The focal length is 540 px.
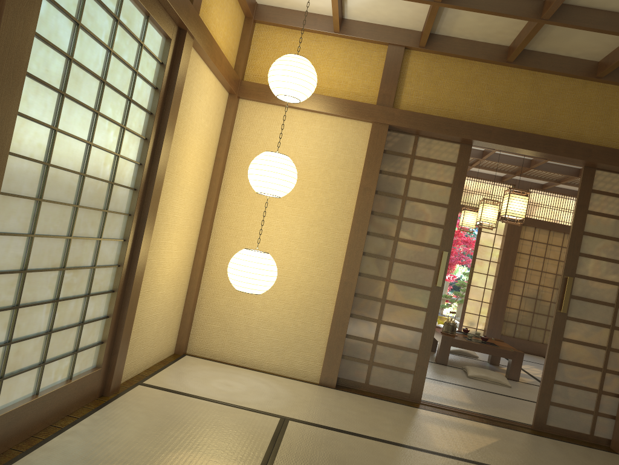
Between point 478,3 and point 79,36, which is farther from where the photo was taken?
point 478,3

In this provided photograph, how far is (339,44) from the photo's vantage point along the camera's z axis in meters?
4.57

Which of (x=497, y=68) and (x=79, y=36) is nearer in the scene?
(x=79, y=36)

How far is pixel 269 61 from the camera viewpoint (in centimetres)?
461

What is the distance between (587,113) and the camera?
4.39m

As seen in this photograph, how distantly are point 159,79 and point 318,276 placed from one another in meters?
2.11

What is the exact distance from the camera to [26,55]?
191cm

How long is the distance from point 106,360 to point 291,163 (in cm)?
177

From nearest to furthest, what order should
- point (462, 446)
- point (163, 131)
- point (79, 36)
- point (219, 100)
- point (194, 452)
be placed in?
point (79, 36) → point (194, 452) → point (163, 131) → point (462, 446) → point (219, 100)

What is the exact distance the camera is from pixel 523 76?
444 centimetres

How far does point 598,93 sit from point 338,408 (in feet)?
10.7

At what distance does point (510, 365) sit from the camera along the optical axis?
6.51 meters

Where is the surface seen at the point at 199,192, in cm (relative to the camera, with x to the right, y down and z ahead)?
(-88, -32, 427)

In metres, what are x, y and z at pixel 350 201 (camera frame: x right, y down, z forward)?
(0.34, -0.26, 4.52)

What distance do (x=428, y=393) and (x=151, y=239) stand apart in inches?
116

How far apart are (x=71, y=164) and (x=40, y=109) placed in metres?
0.34

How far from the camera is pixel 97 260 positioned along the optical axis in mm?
2834

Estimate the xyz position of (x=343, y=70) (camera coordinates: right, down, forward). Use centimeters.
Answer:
(29, -138, 456)

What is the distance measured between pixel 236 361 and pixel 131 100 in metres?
2.50

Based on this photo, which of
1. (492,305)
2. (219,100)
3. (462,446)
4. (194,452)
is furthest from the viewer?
(492,305)

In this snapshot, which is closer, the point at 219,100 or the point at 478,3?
the point at 478,3

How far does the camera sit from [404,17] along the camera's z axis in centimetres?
426

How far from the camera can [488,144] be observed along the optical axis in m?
4.43
